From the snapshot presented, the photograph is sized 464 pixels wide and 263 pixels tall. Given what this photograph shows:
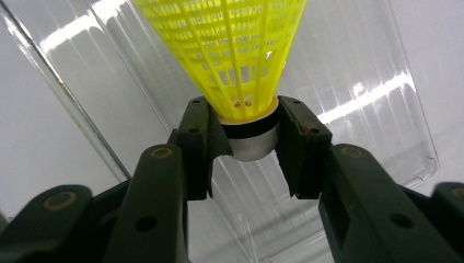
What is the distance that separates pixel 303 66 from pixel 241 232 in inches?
5.04

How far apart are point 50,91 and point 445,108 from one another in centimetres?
28.4

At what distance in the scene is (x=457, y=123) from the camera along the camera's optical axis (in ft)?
0.626

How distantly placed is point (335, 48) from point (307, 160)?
0.119m

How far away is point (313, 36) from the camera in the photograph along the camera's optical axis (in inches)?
6.47

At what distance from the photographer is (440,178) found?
18.2cm

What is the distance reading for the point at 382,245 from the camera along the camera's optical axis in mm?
48

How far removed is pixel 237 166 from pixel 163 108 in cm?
6.7

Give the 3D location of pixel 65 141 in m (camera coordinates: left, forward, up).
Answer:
(0.103, 0.145, -0.006)

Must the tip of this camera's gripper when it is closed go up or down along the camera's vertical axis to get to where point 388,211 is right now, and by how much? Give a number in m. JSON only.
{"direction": "down", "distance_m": 0.024}

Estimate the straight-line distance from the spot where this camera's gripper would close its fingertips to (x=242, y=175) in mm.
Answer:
79

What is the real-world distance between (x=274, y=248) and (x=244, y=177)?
6.2 cm

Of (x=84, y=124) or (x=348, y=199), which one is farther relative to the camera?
(x=84, y=124)

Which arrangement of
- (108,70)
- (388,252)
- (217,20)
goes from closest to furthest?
(388,252) < (217,20) < (108,70)

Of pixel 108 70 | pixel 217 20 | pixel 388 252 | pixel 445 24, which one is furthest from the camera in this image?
pixel 445 24

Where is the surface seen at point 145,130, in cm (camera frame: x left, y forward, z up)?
(5.5, 15.2, 0.1)

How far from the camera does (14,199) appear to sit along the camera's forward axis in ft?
0.469

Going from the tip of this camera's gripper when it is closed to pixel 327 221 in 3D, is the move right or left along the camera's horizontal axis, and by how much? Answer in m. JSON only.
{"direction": "right", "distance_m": 0.028}

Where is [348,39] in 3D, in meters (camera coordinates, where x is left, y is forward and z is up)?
(-0.085, 0.171, 0.067)

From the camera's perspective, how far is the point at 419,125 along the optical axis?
0.596 ft

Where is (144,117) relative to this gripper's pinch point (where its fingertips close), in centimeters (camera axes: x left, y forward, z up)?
(6.0, 4.3, 0.4)

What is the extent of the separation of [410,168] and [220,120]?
6.34 inches

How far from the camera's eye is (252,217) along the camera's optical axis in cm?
17.9

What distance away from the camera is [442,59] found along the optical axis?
19.3cm

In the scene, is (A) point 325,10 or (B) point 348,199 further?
(A) point 325,10

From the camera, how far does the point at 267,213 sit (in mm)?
181

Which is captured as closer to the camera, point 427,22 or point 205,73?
point 205,73
